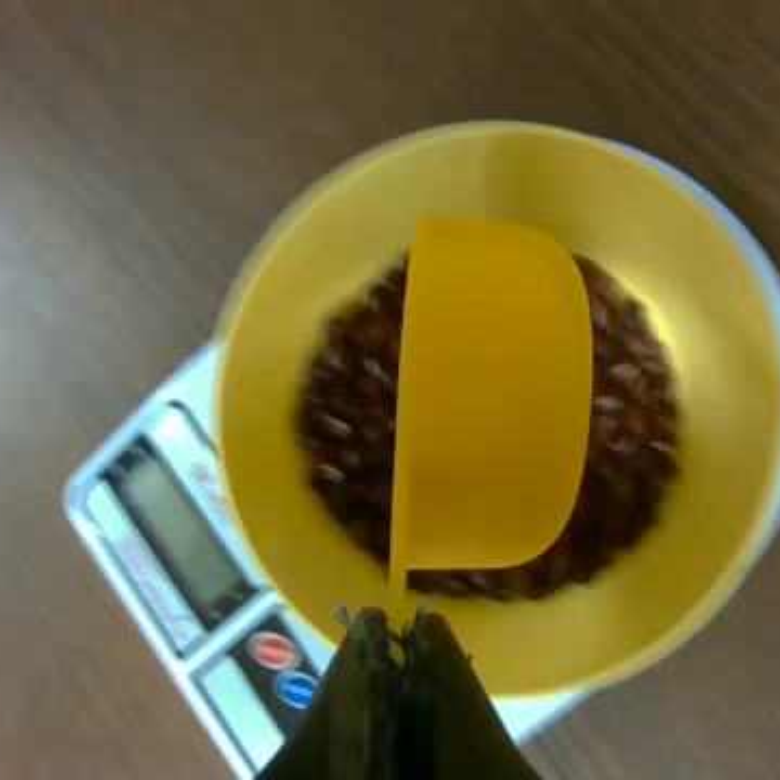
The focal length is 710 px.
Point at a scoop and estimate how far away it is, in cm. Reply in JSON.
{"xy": [495, 380], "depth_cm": 10.2}
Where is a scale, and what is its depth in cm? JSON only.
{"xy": [245, 659], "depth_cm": 22.2}
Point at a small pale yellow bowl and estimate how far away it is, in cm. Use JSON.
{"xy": [549, 176], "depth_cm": 15.7}
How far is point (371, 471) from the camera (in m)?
0.18
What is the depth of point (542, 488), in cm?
10.5
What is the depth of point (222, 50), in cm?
26.2
